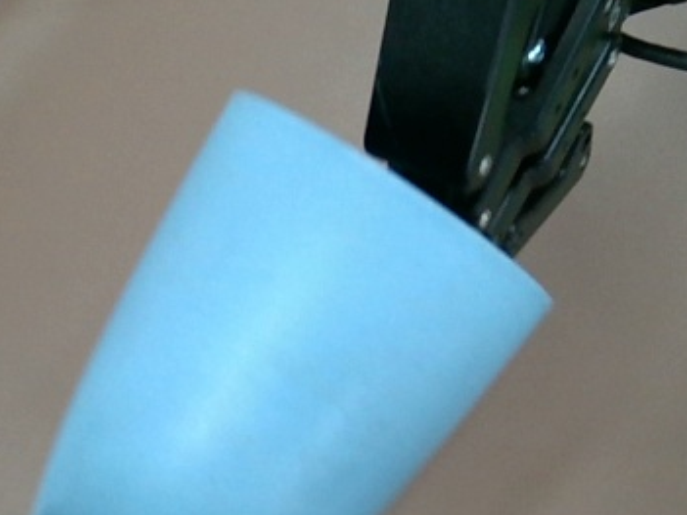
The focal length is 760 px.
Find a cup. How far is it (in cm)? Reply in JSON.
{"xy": [316, 322], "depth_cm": 17.6}
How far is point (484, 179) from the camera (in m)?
0.232
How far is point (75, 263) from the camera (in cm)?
65.2
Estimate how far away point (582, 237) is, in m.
0.616
